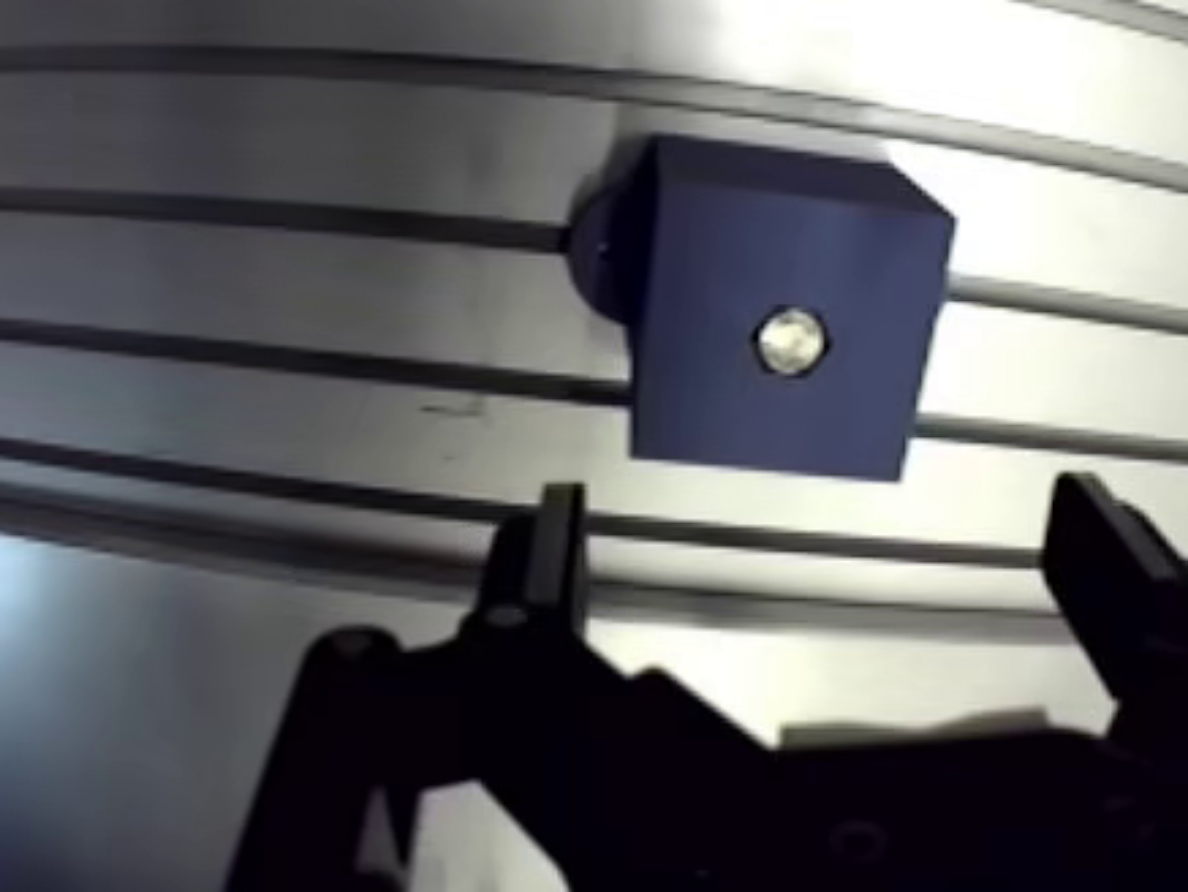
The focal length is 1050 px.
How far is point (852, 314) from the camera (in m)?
0.256
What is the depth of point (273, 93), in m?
0.301
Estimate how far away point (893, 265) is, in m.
0.251
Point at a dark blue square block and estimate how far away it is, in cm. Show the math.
Location: (787, 229)
Edge pixels: (641, 296), (931, 324)
Size in the image = √((931 − 641)² + (324 − 296)²) = 291 px
True size ≈ 7.4 cm
Distance from the camera = focal length × true size ÷ size in the image = 1050 × 7.4 ÷ 291 = 26.7 cm
